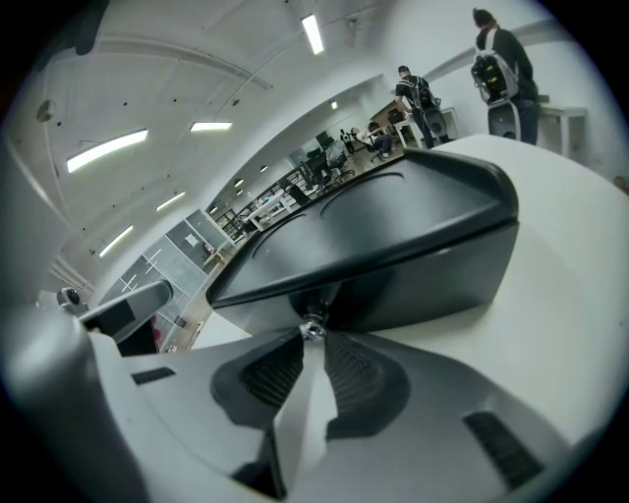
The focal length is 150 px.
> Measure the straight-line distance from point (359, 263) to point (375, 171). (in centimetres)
Estimated: 13.3 centimeters.
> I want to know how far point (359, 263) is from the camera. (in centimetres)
Point (359, 263) sits about 6.6 centimeters away.
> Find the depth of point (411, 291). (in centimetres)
Approximately 6.6 centimeters.
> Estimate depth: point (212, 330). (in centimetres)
Depth: 24.6 centimeters.
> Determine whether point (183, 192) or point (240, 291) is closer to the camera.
Point (240, 291), I think.
